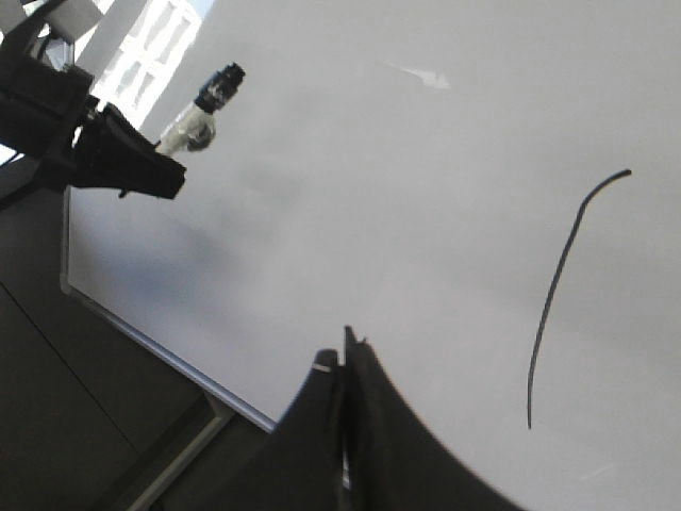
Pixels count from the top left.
camera to the spot at column 466, row 45 distance pls
No need to be exact.
=> approx. 398 mm
camera to the spot at column 368, row 31 distance pls
No need to be exact.
=> approx. 448 mm
camera to the spot at column 493, row 393 distance pls
No need to be exact.
=> approx. 422 mm
camera to the spot at column 351, row 197 distance pls
No need to be exact.
=> approx. 479 mm
camera to the spot at column 147, row 347 distance pls
No need to be exact.
=> approx. 707 mm
